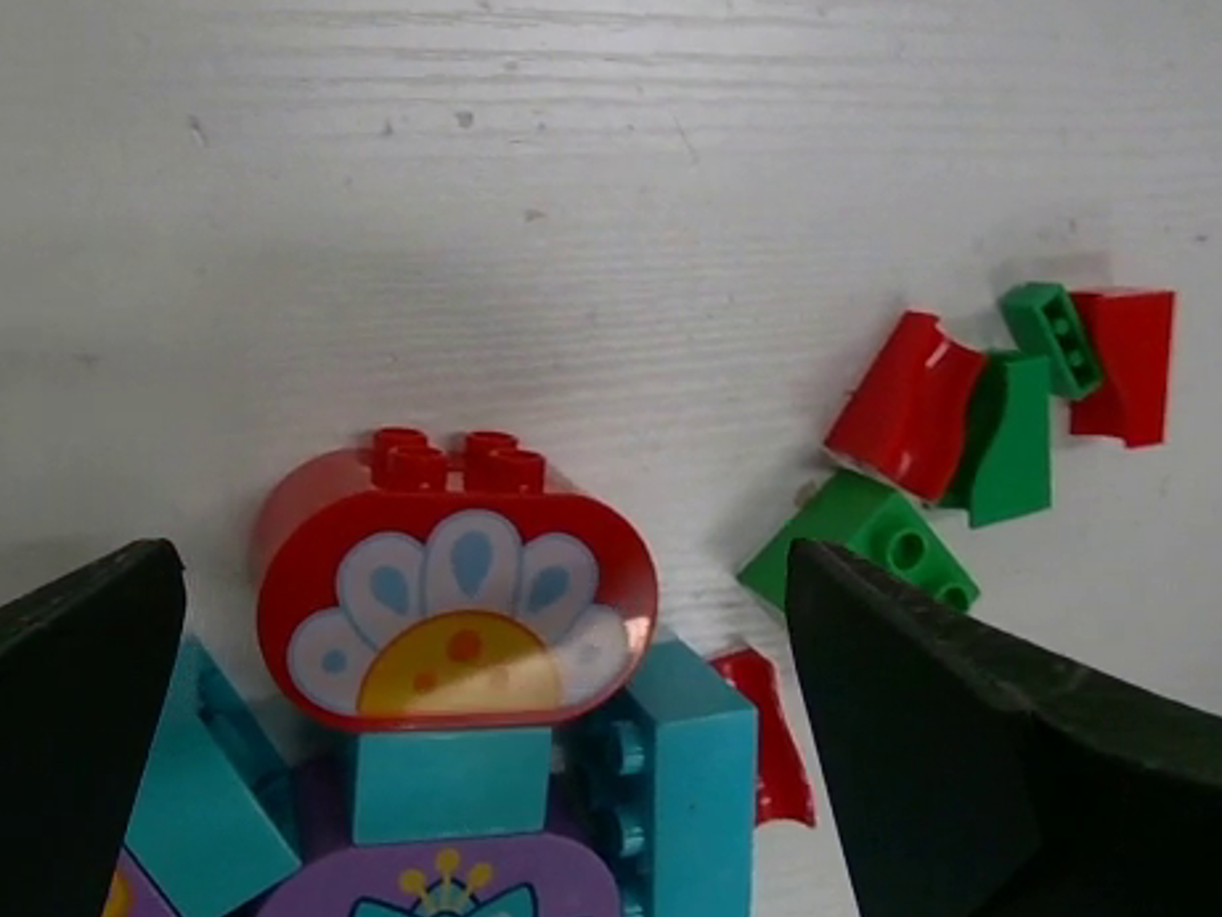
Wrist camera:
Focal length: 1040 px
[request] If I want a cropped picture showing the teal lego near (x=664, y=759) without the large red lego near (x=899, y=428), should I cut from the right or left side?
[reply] right
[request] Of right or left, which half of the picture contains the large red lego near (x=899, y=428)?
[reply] right
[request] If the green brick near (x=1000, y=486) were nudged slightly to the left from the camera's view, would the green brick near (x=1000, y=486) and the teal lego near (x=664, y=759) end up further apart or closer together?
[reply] closer together
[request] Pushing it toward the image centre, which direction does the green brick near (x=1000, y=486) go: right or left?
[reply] left
